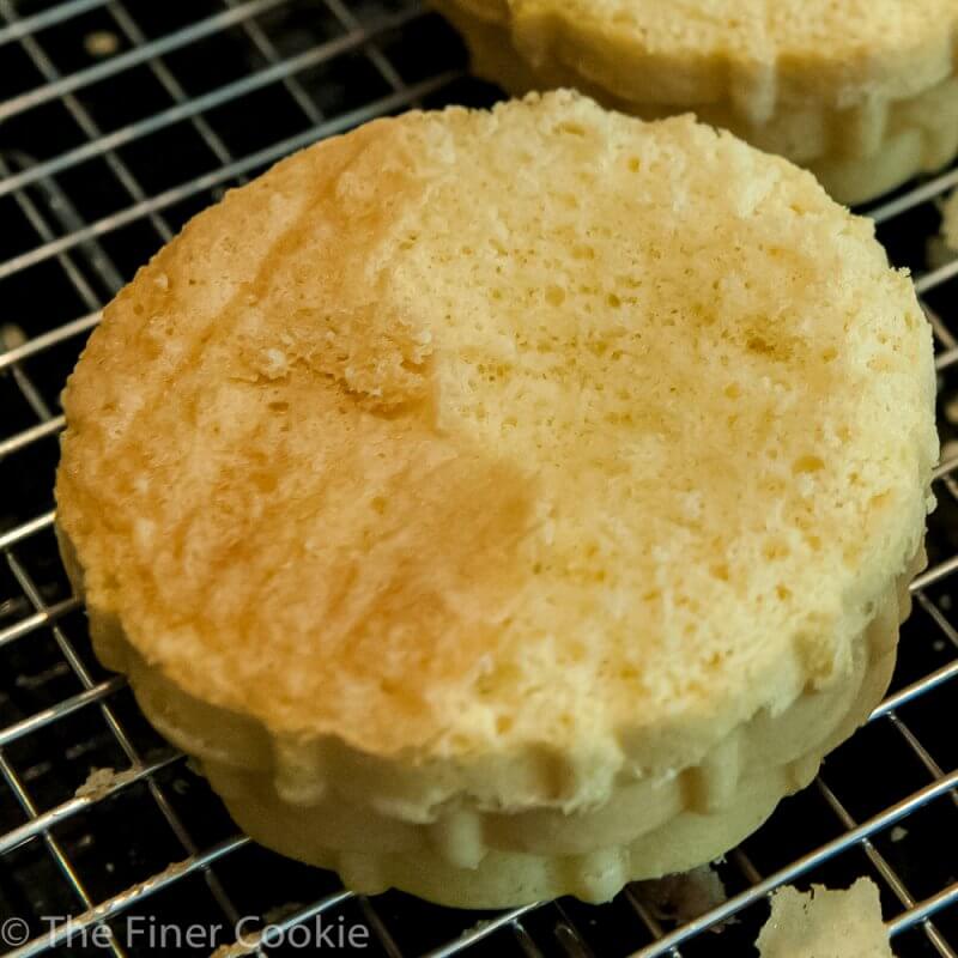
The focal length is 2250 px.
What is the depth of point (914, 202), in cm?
25.3
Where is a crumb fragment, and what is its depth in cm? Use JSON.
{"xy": [683, 895], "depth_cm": 21.4}
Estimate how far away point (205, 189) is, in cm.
26.3
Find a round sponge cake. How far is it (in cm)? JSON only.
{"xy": [505, 493], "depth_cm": 20.4}
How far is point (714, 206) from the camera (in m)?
0.222
